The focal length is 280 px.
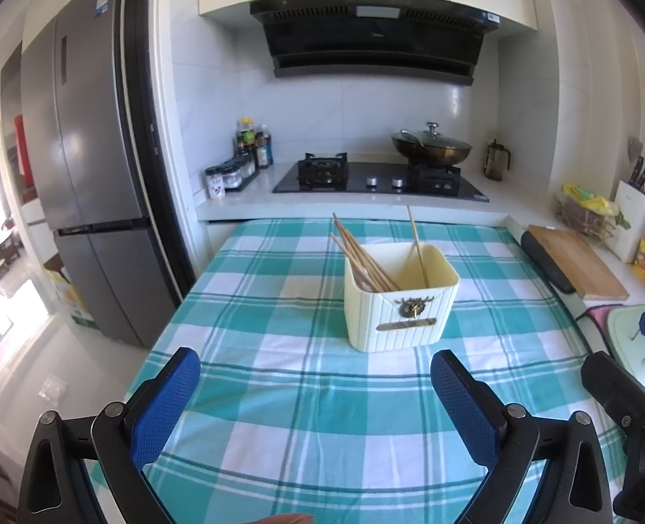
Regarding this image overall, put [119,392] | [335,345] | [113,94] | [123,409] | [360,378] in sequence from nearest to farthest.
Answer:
[123,409] → [360,378] → [335,345] → [113,94] → [119,392]

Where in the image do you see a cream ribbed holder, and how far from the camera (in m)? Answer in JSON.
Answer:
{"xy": [401, 308], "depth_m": 0.369}

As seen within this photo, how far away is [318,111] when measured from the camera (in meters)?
1.17

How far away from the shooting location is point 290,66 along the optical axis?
97.1cm

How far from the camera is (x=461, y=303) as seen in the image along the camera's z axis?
0.51 meters

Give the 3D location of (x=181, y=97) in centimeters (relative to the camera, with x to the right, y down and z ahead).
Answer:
(-43.8, -52.7, 67.8)

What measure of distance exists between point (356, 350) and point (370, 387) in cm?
7.3

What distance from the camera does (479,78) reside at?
0.95m

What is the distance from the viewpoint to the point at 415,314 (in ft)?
1.24

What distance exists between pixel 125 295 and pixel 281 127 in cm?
109.9

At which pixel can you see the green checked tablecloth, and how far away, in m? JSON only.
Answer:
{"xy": [316, 406], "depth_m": 0.345}

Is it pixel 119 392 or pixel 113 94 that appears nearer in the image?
pixel 113 94

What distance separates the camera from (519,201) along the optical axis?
849 millimetres

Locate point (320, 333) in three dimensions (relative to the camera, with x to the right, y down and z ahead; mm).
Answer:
(-3, 122, 463)

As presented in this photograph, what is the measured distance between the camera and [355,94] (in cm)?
110.4

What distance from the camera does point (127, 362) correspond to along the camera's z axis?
1.21 metres

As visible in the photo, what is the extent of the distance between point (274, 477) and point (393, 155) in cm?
132.1

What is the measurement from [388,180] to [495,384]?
0.81 metres

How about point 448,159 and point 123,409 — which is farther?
point 448,159
